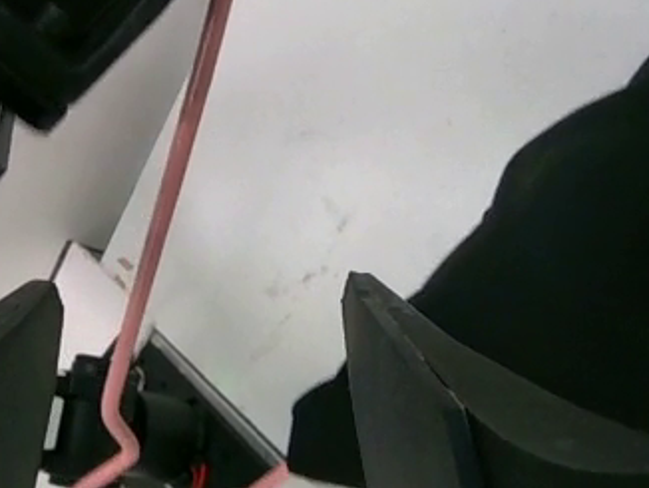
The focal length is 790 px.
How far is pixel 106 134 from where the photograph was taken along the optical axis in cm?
81.6

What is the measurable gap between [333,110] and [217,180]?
13.5 centimetres

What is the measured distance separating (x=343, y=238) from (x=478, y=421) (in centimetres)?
49.1

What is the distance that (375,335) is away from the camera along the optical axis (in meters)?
0.12

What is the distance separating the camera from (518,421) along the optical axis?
83 mm

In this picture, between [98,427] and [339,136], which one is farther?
[339,136]

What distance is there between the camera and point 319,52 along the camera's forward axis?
2.110ft

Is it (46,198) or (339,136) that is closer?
(339,136)

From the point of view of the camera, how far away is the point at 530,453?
7.0 centimetres

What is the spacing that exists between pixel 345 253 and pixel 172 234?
214mm

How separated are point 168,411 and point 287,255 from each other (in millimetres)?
146

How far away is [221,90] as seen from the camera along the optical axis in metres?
0.72

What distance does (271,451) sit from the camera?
56.6 centimetres

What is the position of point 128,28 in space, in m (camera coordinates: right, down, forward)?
(-0.026, -0.029, 0.101)

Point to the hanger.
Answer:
[170, 208]

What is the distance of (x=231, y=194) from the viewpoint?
67.2cm

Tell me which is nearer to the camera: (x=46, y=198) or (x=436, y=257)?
(x=436, y=257)

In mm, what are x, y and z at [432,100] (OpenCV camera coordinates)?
(74, -99, 551)
